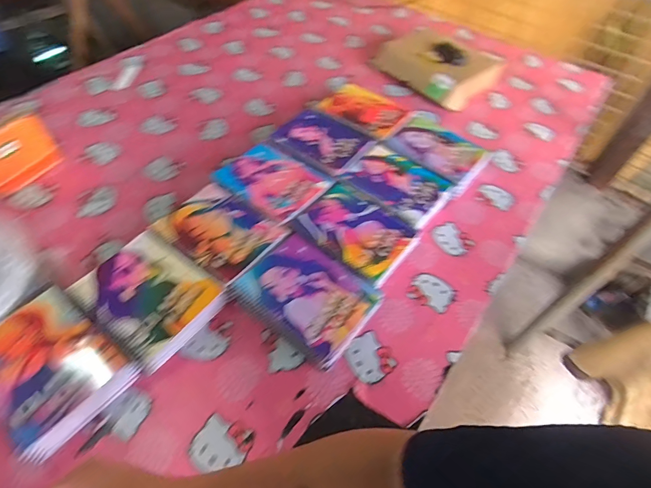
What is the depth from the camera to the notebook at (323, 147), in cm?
88.7
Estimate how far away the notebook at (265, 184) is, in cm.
79.7
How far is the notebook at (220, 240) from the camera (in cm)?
71.2
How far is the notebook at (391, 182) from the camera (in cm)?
81.2
